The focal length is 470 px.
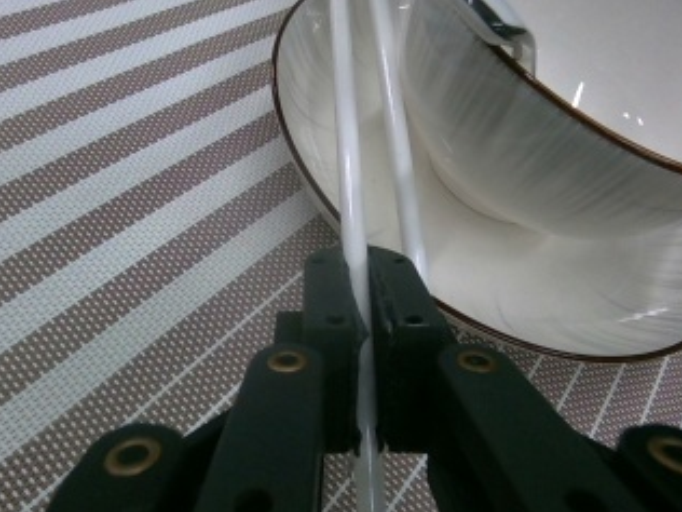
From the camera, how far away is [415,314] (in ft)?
0.269

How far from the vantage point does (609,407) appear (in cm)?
16.2

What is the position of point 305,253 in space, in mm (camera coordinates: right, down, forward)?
(-12, -1, 155)

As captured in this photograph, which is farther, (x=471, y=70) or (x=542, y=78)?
(x=542, y=78)

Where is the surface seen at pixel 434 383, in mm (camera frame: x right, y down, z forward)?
(15, 20, 76)

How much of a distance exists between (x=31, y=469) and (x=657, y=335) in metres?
0.174

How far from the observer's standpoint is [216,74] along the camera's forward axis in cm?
18.4

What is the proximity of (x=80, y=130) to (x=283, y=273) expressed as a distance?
0.084 m

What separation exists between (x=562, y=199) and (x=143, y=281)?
11.7 cm

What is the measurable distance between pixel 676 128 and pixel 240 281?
0.156m

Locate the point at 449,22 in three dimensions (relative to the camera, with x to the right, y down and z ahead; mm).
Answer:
(26, -57, 116)

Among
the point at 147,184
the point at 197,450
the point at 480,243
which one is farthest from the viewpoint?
the point at 480,243

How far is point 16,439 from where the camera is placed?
0.104 meters

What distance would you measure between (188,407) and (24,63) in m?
0.135

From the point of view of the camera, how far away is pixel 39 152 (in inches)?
5.61

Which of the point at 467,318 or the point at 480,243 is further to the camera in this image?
the point at 480,243

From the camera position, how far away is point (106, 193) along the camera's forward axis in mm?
143

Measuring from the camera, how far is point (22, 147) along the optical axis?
0.141 meters

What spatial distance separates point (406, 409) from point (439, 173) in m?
0.108

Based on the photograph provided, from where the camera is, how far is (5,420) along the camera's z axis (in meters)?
0.105

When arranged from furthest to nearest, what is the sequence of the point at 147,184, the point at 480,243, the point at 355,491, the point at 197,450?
the point at 480,243 > the point at 147,184 > the point at 355,491 > the point at 197,450

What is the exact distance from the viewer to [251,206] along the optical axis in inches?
6.19
